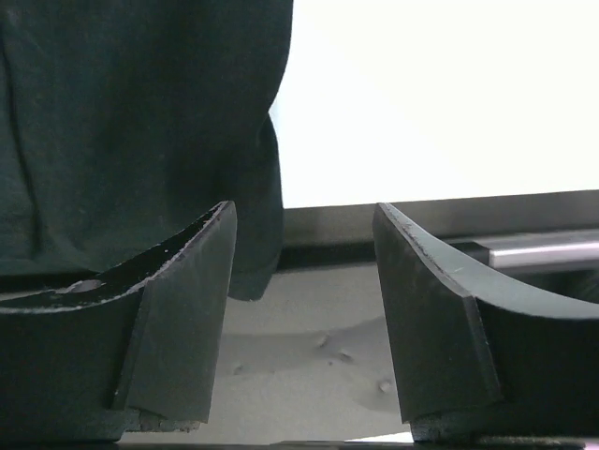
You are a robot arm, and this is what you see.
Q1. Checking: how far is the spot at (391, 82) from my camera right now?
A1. Its depth is about 20.8cm.

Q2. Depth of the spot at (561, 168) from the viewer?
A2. Roughly 22.4cm from the viewpoint.

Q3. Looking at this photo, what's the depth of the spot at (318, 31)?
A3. Depth: 20.1cm.

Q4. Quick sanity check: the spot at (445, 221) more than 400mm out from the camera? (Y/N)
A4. N

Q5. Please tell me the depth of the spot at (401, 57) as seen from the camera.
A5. The camera is 20.7cm from the spot at (401, 57).

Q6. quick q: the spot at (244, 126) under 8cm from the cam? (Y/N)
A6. N

